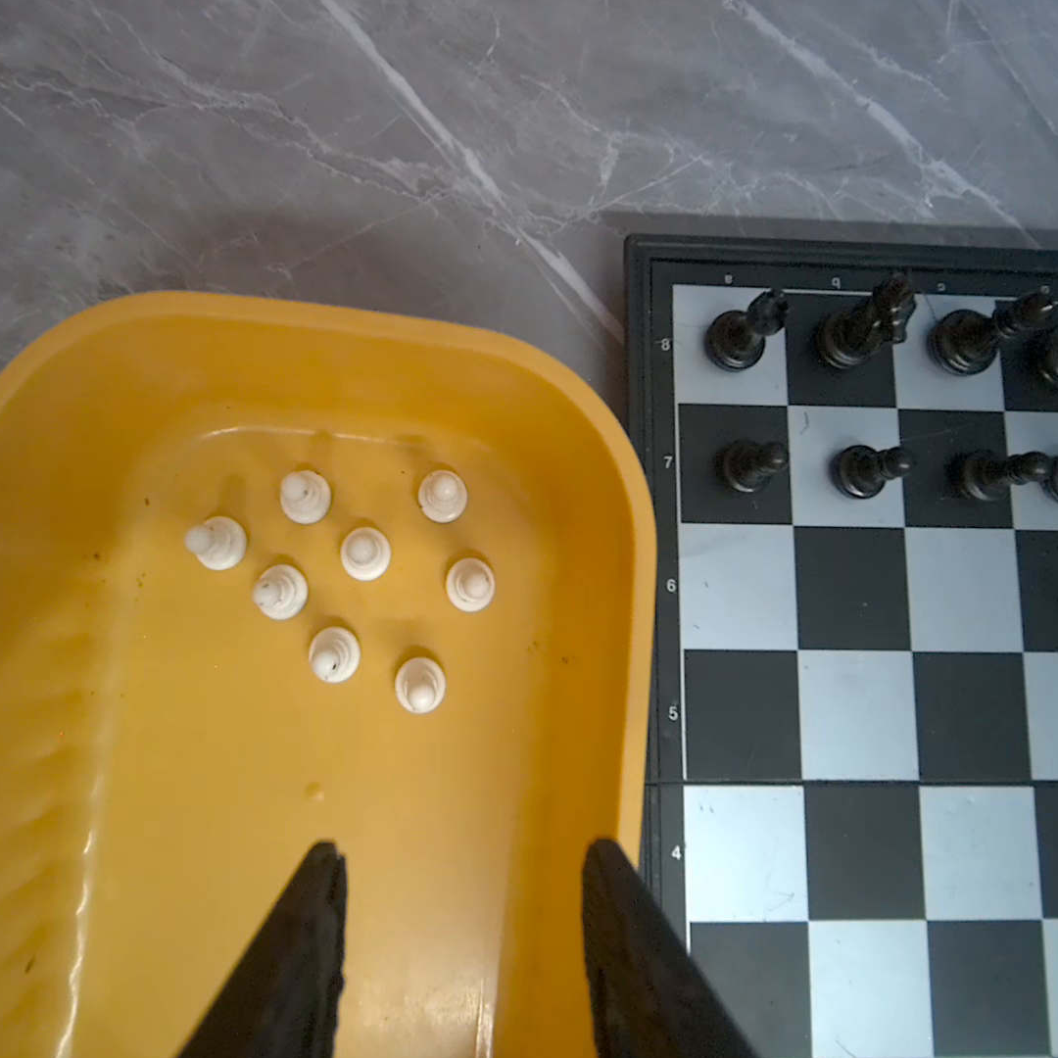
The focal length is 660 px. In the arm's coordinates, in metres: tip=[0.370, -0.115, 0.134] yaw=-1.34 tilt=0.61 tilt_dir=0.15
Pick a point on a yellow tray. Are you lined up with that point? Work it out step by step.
Yellow tray: at (36, 539)
Where the gripper would land if lowered vertically: (439, 733)
Offset right in the picture ≈ -0.107 m
Offset up in the picture ≈ 0.054 m
Picture right, in the arm's axes = (cos(yaw), sin(yaw)) = (cos(-1.34), sin(-1.34)) = (0.229, -0.973)
Picture up, in the arm's axes = (-sin(yaw), cos(yaw)) = (0.973, 0.229)
Move = offset right * picture right + offset up * picture up = -0.107 * (0.229, -0.973) + 0.054 * (0.973, 0.229) = (0.028, 0.116) m
Goal = tip + move = (0.370, -0.115) + (0.028, 0.116) = (0.398, 0.001) m
Distance to move = sqrt(0.028^2 + 0.116^2) = 0.119 m
Lined up (within 0.02 m)? 0.119 >= 0.02, so no
